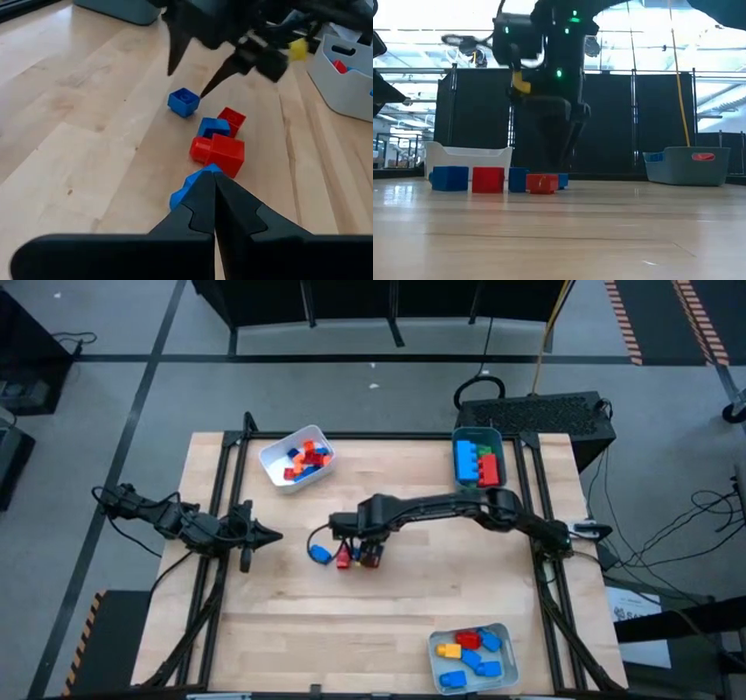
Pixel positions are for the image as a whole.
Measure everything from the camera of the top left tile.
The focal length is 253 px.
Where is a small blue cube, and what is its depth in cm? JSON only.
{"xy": [183, 101], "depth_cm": 33.2}
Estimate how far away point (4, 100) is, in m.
0.287
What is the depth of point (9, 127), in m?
0.262
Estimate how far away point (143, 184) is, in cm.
25.1
